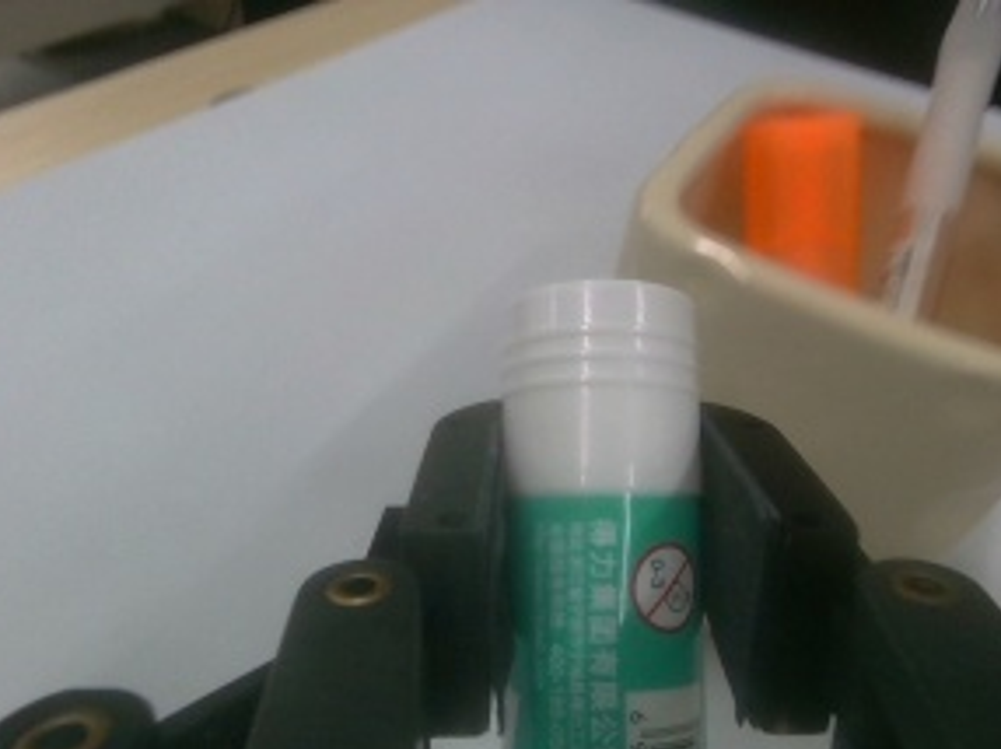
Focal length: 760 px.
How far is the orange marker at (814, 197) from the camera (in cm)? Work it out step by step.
Actual size ≈ 2.6 cm
Opposite edges: (743, 197), (862, 197)
Apparent size = 862 - 743 = 119 px
Depth = focal length * actual size / apparent size = 760 * 2.6 / 119 = 16.6 cm
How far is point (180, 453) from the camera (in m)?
0.22
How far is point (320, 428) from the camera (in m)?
0.23
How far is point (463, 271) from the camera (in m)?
0.29
